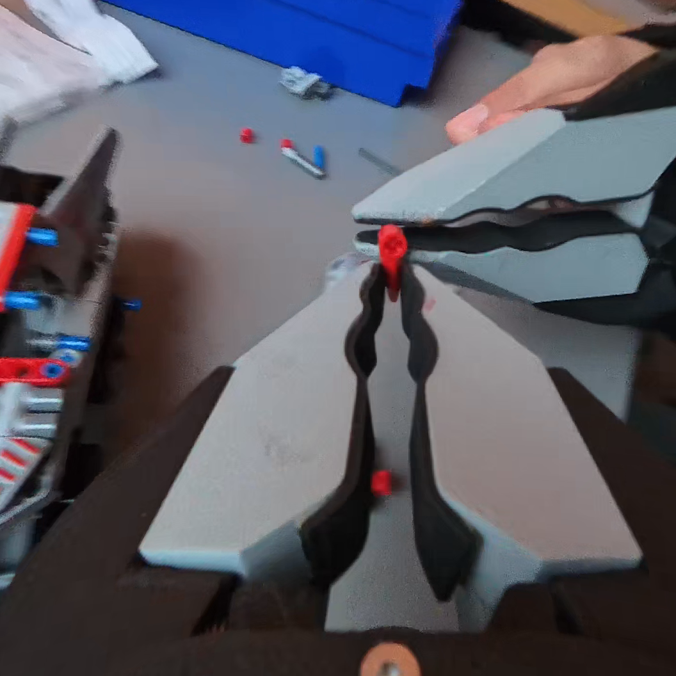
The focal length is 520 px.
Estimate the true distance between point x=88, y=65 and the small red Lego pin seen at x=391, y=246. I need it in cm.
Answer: Around 33.0 cm.
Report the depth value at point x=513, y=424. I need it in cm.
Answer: Around 8.1 cm.
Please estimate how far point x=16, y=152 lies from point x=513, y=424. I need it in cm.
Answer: Around 34.1 cm.
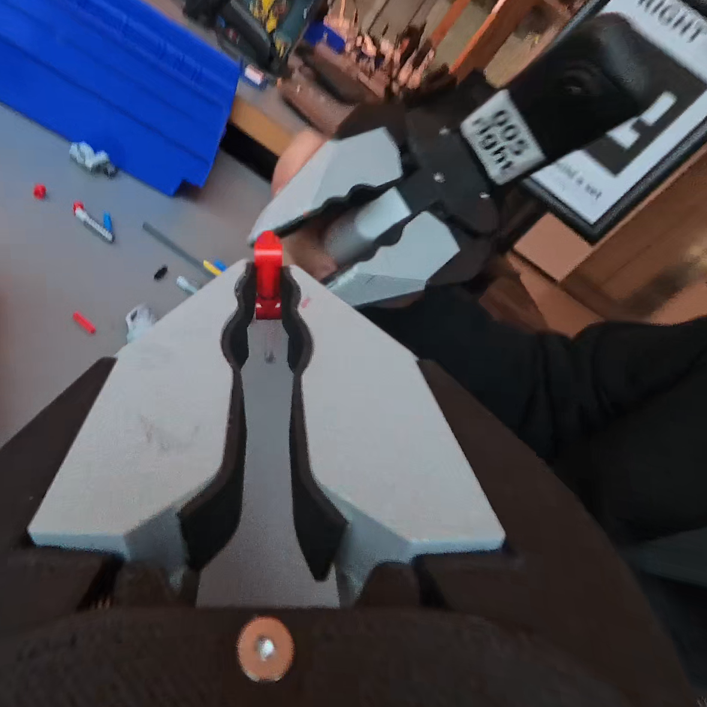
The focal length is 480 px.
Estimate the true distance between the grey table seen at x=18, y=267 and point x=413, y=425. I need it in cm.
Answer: Around 26.9 cm.
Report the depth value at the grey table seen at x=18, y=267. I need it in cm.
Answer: Around 24.8 cm.
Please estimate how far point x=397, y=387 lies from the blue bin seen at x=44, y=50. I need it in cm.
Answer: Around 41.7 cm.
